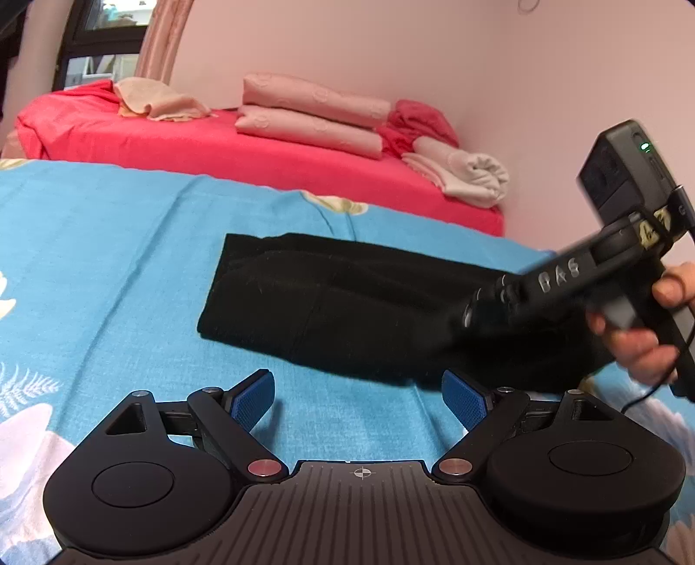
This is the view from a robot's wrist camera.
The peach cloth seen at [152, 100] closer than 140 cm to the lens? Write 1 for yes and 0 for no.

1

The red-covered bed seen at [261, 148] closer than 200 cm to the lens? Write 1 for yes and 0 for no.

1

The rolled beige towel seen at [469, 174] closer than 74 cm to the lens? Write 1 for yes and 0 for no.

0

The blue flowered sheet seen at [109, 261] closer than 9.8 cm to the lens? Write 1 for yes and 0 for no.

0

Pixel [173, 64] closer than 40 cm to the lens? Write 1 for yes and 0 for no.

0

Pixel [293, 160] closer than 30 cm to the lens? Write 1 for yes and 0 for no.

0

